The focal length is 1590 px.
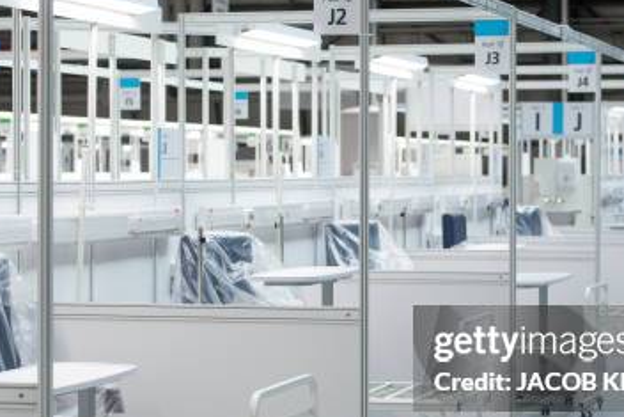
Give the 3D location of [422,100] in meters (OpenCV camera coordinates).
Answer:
(1.07, -1.04, 15.29)

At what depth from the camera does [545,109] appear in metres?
14.0

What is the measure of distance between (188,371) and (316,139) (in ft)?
15.5

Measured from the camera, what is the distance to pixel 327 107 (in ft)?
42.8

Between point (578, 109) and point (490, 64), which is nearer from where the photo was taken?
point (490, 64)

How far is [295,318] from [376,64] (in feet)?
18.5

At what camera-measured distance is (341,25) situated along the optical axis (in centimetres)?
617

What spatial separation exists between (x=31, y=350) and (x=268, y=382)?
1.07 meters

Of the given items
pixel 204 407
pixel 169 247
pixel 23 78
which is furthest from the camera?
pixel 169 247

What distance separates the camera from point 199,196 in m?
9.54

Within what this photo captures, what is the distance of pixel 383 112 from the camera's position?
13.9 m

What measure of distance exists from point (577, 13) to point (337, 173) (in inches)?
787

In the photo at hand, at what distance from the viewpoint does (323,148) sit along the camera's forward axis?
34.7 ft

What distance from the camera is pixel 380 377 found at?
8118 mm

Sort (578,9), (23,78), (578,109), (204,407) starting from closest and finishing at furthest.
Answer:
(204,407)
(23,78)
(578,109)
(578,9)

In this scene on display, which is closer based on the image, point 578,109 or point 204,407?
point 204,407

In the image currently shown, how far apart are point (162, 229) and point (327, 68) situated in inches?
222

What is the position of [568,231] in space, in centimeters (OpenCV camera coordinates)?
(238, 21, 1470)

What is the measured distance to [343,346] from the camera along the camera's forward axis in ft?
19.8

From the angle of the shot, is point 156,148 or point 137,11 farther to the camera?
point 156,148

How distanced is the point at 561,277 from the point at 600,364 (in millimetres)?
1677

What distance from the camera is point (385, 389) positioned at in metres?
7.83

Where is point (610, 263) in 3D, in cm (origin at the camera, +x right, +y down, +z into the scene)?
(232, 43, 1233)
